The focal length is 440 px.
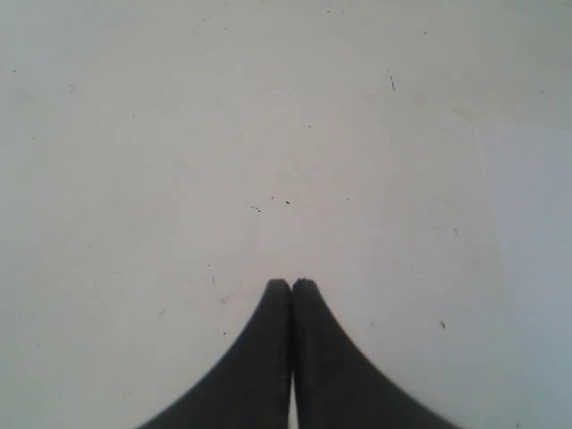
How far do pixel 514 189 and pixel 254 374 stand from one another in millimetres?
312

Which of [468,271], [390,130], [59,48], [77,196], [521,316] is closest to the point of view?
[521,316]

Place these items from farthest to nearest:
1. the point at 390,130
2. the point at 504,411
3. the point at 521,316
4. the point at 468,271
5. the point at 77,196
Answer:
1. the point at 390,130
2. the point at 77,196
3. the point at 468,271
4. the point at 521,316
5. the point at 504,411

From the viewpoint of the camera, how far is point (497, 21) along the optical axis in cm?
57.6

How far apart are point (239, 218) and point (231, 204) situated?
0.015 m

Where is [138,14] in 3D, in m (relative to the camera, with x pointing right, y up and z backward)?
(-0.178, 0.219, -0.540)

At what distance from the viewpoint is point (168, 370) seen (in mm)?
223

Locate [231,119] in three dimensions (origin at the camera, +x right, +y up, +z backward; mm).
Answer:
(-47, 67, -388)

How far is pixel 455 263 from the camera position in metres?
0.276

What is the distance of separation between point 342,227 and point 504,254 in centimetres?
10.3

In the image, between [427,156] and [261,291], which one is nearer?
[261,291]

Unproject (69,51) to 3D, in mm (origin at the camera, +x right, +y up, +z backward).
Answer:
(-225, 150, -464)

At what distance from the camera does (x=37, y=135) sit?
1.195ft

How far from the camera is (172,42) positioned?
492 mm

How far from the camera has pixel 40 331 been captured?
237 millimetres

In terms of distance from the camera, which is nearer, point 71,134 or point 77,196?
point 77,196

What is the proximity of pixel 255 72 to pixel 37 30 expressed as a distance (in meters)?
0.259

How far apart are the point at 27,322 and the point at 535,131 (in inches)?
16.09

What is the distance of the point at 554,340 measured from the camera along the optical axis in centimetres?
23.8

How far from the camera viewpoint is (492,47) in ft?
1.685

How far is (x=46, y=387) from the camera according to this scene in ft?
0.707

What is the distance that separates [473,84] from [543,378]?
310mm
